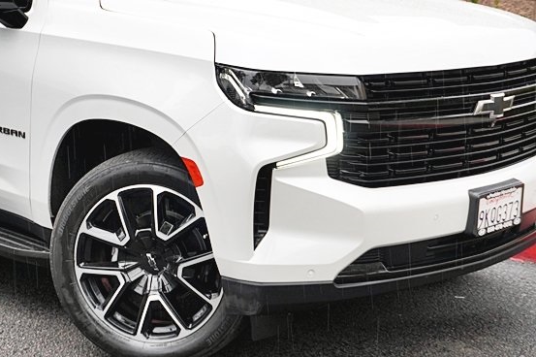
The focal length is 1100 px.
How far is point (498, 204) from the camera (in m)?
4.13
